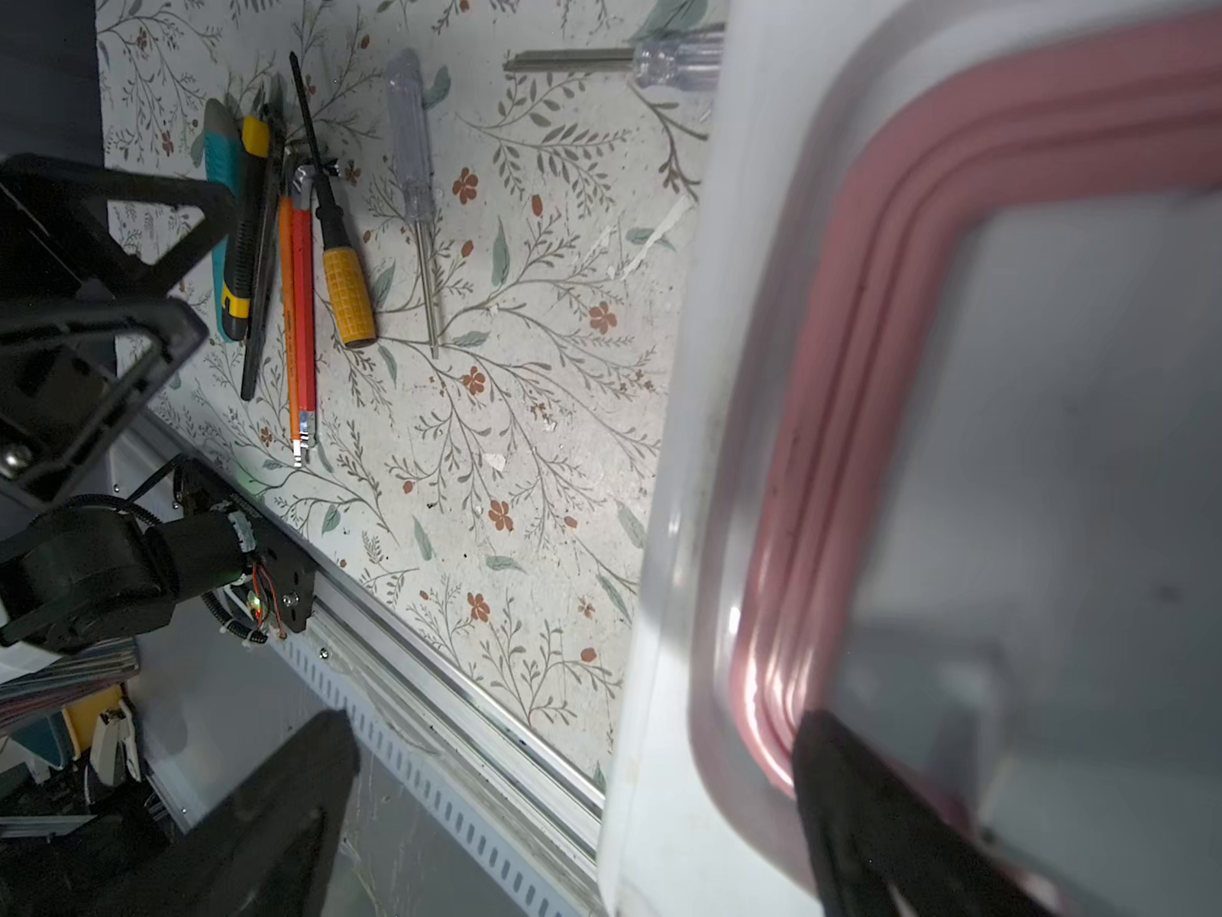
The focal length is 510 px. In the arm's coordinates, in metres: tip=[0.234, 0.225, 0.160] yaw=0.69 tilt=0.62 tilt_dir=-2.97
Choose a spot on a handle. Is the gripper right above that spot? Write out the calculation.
Handle: pixel (344, 272)
Where the gripper would land: (754, 517)
Offset right in the picture ≈ -0.243 m
Offset up in the picture ≈ 0.110 m
Picture right, in the arm's axes = (cos(yaw), sin(yaw)) = (cos(0.69), sin(0.69)) = (0.771, 0.637)
Picture up, in the arm's axes = (-sin(yaw), cos(yaw)) = (-0.637, 0.771)
Move = offset right × picture right + offset up × picture up = -0.243 × (0.771, 0.637) + 0.110 × (-0.637, 0.771) = (-0.257, -0.070) m
Target = tip + move = (0.234, 0.225) + (-0.257, -0.070) = (-0.023, 0.155) m
Distance to move = √((-0.257)² + (-0.070)²) = 0.266 m
Lined up (within 0.02 m)? 0.266 ≥ 0.02, so no
